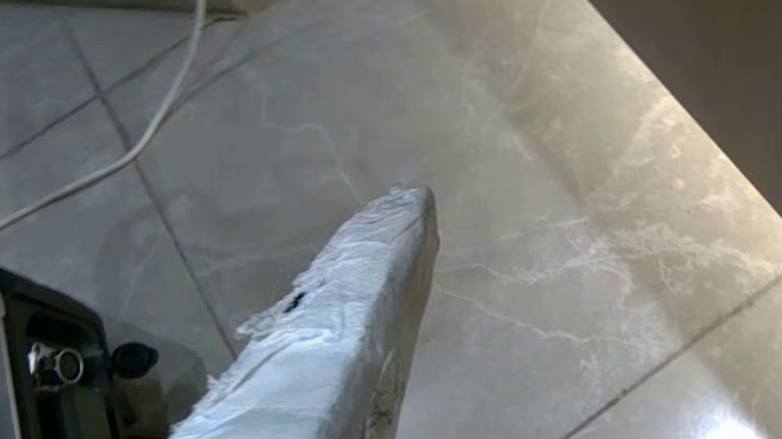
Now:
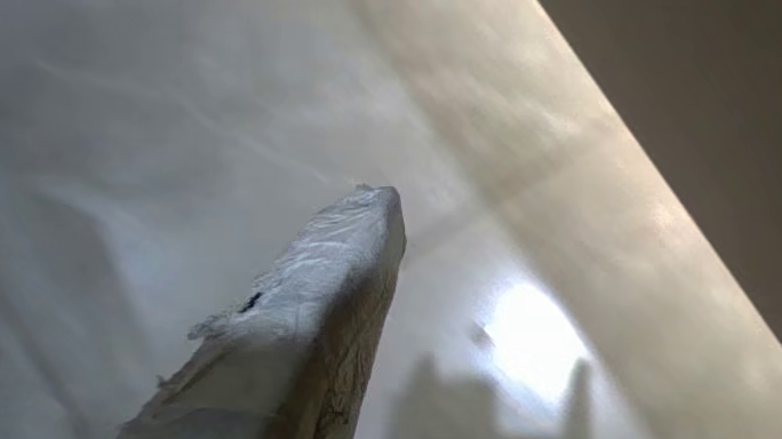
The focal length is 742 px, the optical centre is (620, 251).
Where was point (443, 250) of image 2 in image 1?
[654, 396]
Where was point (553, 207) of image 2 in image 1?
[758, 348]
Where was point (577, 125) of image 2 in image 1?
[775, 266]
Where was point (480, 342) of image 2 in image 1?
out of view
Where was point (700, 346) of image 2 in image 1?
out of view
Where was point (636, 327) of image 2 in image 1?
out of view
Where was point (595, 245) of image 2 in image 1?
out of view
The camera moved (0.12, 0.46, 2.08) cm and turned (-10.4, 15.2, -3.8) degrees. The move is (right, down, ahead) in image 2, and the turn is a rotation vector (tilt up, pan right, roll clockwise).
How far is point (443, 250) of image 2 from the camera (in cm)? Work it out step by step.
In image 1: (654, 396)
Lens distortion: small
With the camera's turn undone = (654, 396) rotated by (10.4, -15.2, 3.8) degrees = (450, 256)
Shift in x = 450 - 443 = 7 px, too small to triangulate
Depth by eye ≈ 57.4 cm
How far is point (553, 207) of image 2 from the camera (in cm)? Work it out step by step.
In image 1: (758, 348)
Lens distortion: small
With the camera's turn undone = (758, 348) rotated by (10.4, -15.2, 3.8) degrees = (557, 214)
Shift in y = 214 - 207 = 7 px, too small to triangulate
Depth by eye ≈ 59.2 cm
